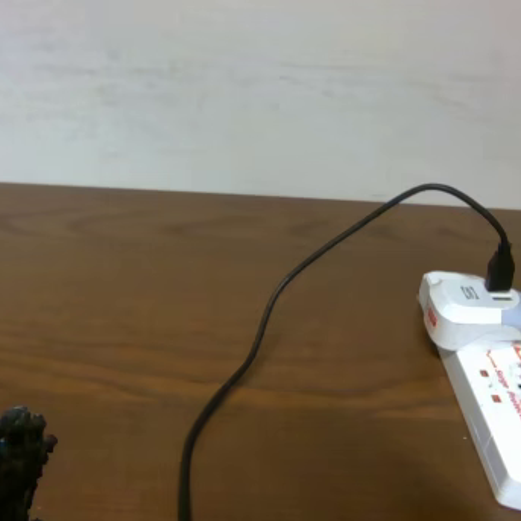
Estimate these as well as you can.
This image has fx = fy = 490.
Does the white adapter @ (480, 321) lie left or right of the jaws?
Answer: Right.
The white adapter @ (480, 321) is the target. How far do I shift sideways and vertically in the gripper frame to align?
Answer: Right: 137 mm, then down: 97 mm.
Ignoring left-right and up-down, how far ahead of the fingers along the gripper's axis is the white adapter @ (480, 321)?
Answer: 217 mm.
